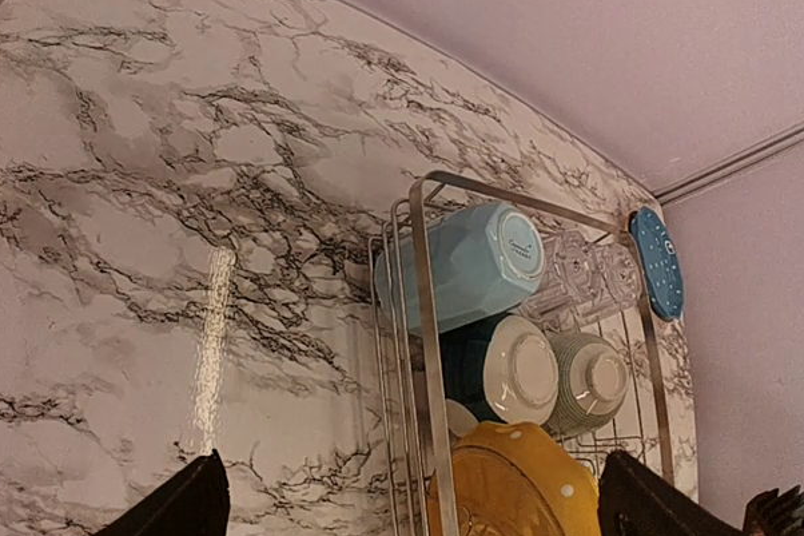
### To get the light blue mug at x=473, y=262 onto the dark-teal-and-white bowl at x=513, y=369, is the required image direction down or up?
down

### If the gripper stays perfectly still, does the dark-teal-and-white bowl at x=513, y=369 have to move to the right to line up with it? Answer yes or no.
no

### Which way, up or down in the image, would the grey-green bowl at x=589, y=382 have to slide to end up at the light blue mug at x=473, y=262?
up

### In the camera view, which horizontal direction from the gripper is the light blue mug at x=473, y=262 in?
right

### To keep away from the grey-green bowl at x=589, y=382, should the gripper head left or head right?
left

